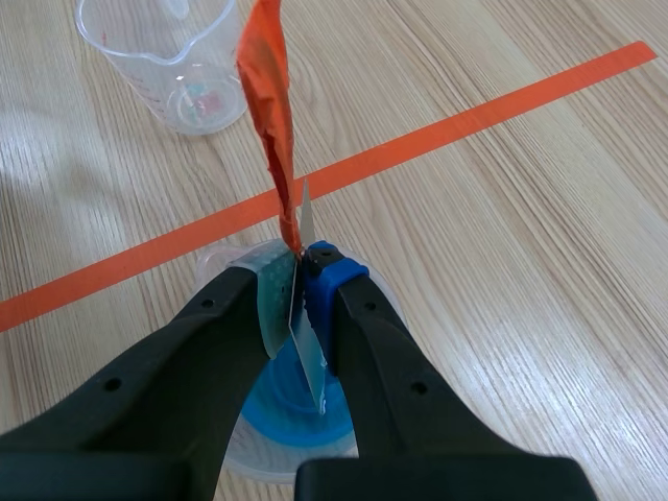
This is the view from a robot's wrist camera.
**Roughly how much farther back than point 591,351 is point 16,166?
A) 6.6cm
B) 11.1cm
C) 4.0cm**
A)

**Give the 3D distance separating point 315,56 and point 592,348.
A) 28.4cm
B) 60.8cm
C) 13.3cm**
A)

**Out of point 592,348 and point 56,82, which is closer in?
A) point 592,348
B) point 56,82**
A)

